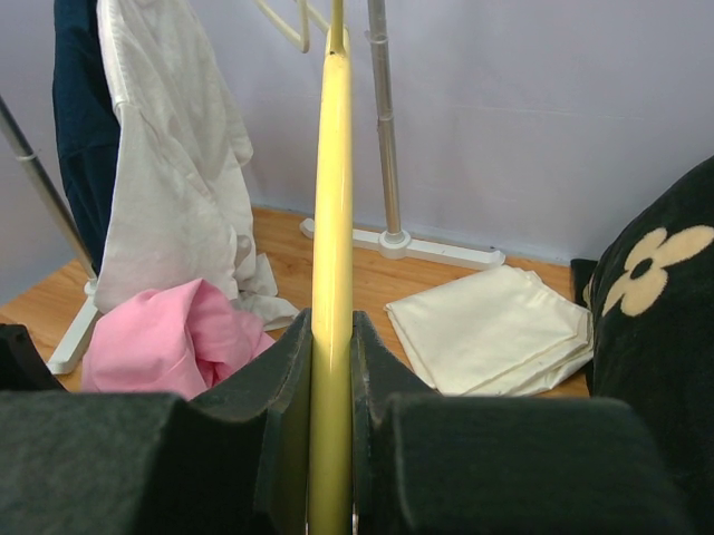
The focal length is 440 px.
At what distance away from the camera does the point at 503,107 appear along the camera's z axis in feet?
2.115

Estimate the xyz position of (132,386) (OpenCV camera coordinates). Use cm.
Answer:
(-16.7, 9.2, 32.5)

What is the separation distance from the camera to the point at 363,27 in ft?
2.180

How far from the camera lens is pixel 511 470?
30 millimetres

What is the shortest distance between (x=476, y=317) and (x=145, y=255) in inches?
17.09

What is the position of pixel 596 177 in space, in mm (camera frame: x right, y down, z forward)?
(363, -130, 644)

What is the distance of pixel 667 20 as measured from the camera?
0.510 metres

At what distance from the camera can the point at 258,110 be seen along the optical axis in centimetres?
84.5

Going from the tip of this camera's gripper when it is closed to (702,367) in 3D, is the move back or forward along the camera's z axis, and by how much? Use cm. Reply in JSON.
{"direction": "forward", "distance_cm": 11.7}

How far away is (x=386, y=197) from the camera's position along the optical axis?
697 mm

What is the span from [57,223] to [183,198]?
0.350 metres

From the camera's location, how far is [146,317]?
0.349 metres

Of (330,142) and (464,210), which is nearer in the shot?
(330,142)

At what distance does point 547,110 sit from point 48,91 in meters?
0.861

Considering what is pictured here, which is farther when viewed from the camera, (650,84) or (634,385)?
(650,84)

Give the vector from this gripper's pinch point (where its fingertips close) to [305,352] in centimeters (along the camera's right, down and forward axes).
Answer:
(-0.5, 0.2, -4.4)

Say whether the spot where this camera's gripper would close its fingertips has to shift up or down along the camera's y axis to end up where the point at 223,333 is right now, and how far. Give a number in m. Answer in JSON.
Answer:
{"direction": "down", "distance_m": 0.043}

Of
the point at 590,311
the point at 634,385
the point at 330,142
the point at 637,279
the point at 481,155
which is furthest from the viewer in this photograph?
the point at 481,155

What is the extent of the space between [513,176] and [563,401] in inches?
28.50

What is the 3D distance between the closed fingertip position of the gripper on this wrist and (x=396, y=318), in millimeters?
486

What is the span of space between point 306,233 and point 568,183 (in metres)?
0.461

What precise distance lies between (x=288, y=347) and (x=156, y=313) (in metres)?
0.284

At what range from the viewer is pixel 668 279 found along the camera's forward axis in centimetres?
34.6

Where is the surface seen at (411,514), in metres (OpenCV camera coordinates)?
(0.004, 0.017, 0.029)

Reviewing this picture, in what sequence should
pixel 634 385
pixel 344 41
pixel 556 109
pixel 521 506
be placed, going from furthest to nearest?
pixel 556 109
pixel 634 385
pixel 344 41
pixel 521 506

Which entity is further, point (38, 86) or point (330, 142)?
point (38, 86)

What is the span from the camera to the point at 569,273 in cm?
69.4
